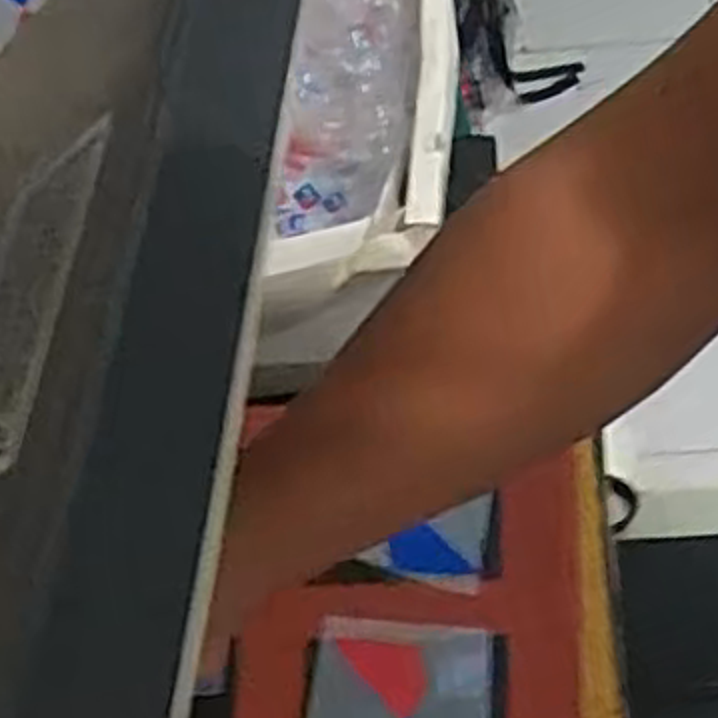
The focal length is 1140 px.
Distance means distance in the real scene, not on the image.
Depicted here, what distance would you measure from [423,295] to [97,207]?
123 millimetres

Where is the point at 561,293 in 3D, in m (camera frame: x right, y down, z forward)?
(0.066, -0.021, 0.374)

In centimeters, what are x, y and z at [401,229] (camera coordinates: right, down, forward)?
(2.6, -7.4, 68.8)

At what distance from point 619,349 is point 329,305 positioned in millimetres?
349

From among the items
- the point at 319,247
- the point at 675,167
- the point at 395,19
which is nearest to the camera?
the point at 675,167

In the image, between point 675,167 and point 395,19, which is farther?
point 395,19

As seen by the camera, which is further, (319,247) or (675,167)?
(319,247)

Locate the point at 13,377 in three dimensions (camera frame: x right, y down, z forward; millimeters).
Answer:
(-87, 6, 300)

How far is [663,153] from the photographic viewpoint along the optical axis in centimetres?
36.2

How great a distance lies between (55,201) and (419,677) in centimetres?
29.6

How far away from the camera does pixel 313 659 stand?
0.55m

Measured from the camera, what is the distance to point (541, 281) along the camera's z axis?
1.231ft

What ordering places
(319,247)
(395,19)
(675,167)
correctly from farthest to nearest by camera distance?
1. (395,19)
2. (319,247)
3. (675,167)

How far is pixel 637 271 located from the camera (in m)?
0.37

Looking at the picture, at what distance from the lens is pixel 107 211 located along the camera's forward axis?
0.31m

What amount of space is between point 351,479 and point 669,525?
1.268 feet

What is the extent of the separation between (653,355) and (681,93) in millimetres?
83

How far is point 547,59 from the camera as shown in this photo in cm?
194.6

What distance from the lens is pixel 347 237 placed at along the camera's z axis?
2.270ft

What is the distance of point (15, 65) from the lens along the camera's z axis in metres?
0.44

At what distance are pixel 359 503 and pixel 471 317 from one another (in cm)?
7.8

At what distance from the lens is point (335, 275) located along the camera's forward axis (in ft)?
2.26

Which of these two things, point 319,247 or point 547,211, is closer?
point 547,211
